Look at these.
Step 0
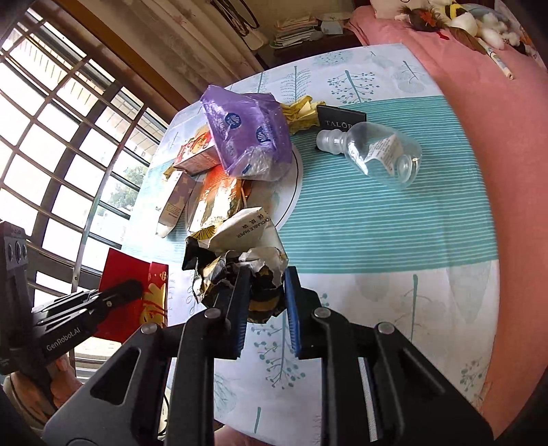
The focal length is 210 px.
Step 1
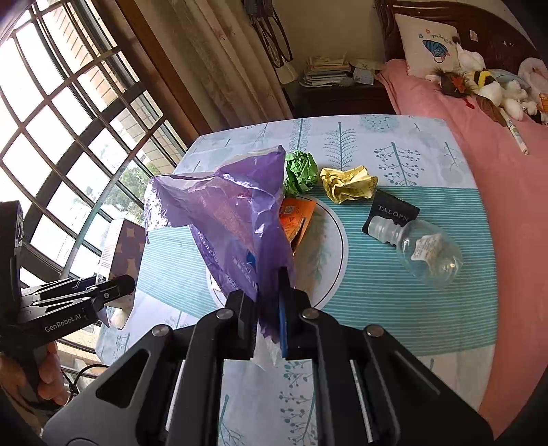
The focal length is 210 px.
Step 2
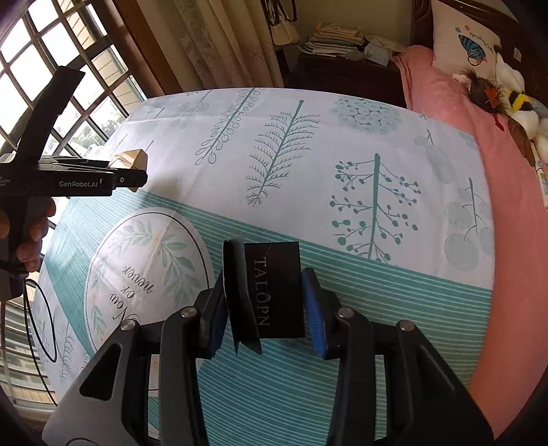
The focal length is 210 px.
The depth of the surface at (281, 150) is 22.3 centimetres.
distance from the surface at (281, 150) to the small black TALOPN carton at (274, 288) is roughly 16.0 centimetres
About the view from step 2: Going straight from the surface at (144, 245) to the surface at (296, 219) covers 16.8 centimetres.
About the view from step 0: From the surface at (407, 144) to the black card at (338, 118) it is 8.8 centimetres.
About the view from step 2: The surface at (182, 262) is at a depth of 18.4 centimetres.
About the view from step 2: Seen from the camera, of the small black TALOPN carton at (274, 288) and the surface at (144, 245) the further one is the surface at (144, 245).
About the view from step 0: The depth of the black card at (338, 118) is 22.5 centimetres.
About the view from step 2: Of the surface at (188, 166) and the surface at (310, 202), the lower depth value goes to the surface at (310, 202).
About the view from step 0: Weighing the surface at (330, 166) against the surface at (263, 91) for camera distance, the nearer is the surface at (330, 166).
